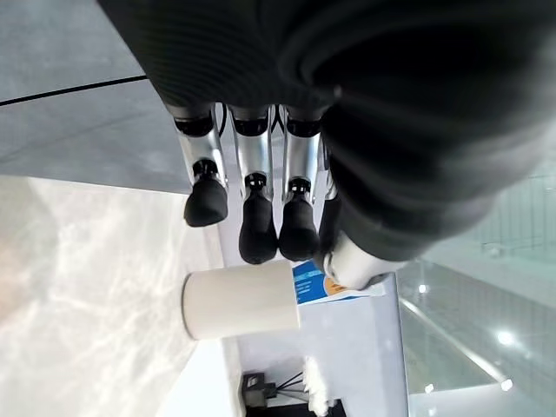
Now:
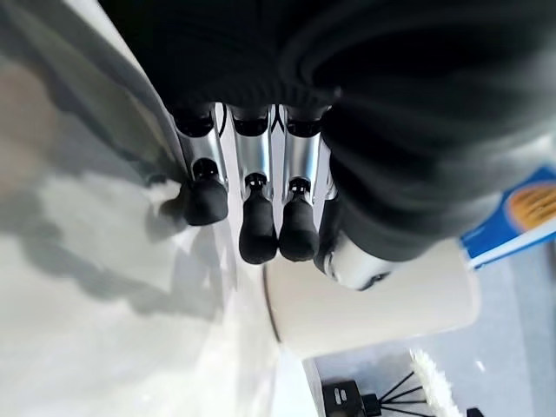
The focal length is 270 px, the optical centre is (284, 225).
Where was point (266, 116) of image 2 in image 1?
on the gripper
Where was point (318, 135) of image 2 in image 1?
on the gripper
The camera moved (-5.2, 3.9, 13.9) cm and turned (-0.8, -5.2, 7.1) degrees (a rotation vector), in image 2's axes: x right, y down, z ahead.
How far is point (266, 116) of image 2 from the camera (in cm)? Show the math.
In image 1: it moves with the camera, so can't triangulate
Depth by eye ≈ 12.0 cm
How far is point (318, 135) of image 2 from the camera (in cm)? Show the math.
In image 1: it moves with the camera, so can't triangulate
Depth by eye ≈ 12.0 cm
